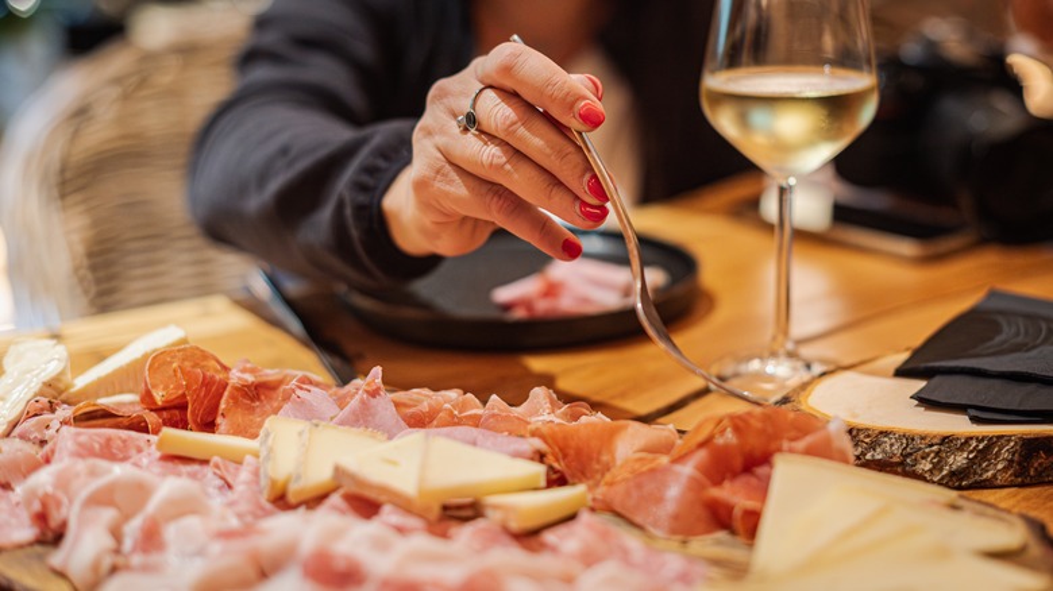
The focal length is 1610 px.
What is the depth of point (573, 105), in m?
0.73
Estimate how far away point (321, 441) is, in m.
0.67
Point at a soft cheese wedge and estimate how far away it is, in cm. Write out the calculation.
Location: (435, 472)
Opposite edges: (338, 472), (546, 472)
Size in the image = 546 − 338 = 208 px
Actual size ≈ 8.3 cm
Distance from the camera = focal length × actual size / size in the image = 1610 × 8.3 / 208 = 64.2 cm
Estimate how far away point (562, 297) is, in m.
0.96
